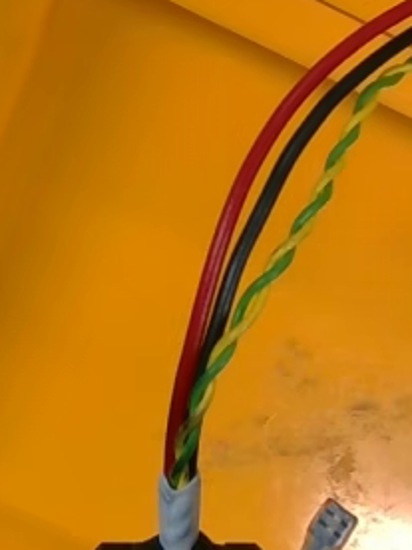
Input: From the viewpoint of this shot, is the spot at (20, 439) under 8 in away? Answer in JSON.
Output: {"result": false}
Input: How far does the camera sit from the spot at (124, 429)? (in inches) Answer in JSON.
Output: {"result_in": 12.4}
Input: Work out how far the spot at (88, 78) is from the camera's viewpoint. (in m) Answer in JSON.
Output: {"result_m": 0.254}
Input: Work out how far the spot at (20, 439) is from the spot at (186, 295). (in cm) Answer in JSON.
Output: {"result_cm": 9.5}
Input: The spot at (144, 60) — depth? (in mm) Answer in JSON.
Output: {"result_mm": 250}
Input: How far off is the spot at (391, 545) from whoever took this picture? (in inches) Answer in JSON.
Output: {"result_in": 13.1}
